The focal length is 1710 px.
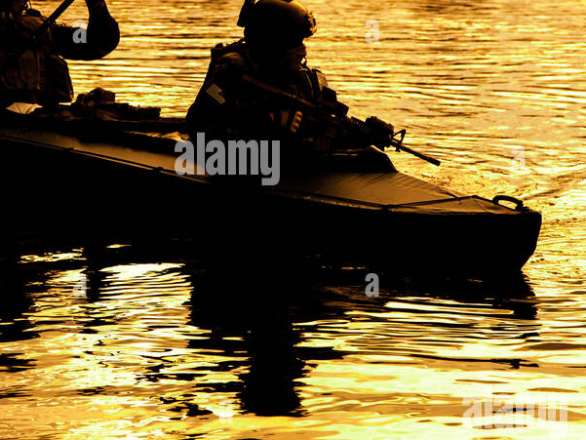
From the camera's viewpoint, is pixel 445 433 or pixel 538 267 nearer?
pixel 445 433

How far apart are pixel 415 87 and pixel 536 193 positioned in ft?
12.9

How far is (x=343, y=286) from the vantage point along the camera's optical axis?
977 centimetres

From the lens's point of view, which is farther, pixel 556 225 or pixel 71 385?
pixel 556 225

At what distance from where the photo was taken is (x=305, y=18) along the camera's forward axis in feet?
33.2

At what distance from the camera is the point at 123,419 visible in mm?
7625

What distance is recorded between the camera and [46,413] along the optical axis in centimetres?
768

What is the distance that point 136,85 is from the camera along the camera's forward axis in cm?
1541

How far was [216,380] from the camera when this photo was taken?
8241 millimetres

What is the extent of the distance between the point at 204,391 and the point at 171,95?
716 cm

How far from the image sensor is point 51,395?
26.0 ft

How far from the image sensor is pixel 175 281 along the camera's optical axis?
9946mm

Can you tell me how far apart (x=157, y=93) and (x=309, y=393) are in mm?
7373

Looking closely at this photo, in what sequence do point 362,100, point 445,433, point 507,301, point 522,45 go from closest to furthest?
point 445,433 < point 507,301 < point 362,100 < point 522,45

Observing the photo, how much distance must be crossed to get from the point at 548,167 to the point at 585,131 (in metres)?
1.33

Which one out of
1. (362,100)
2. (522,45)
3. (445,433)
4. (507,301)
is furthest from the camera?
(522,45)

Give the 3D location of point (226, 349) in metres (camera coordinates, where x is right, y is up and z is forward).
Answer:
(-0.34, -0.66, 8.75)

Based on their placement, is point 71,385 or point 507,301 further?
point 507,301

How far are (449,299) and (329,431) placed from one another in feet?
7.35

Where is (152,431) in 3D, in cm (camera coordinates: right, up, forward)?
(-61, -93, 748)

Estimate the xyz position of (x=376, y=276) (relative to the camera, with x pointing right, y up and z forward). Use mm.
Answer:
(480, -324, 9841)

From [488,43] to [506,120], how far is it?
3.89 m

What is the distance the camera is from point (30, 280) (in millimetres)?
9999
